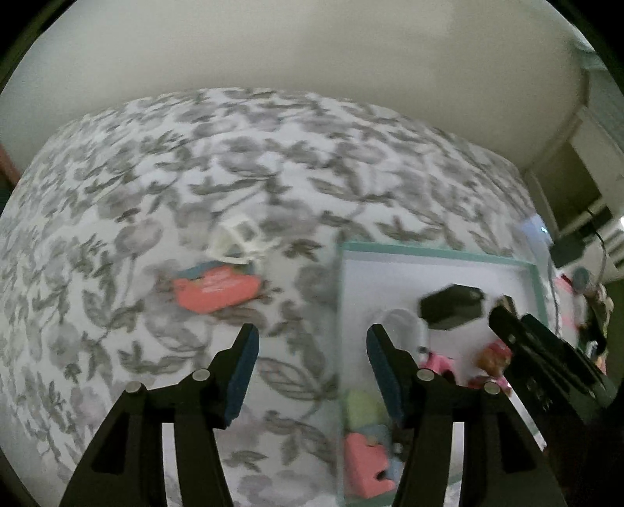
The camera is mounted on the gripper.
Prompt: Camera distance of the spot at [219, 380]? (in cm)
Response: 7.4

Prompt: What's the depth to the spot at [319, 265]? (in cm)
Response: 22.0

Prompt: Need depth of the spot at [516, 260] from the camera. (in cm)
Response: 22.0

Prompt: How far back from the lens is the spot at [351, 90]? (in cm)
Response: 35.6

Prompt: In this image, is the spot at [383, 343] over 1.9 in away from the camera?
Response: yes

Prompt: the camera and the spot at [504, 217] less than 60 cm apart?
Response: yes

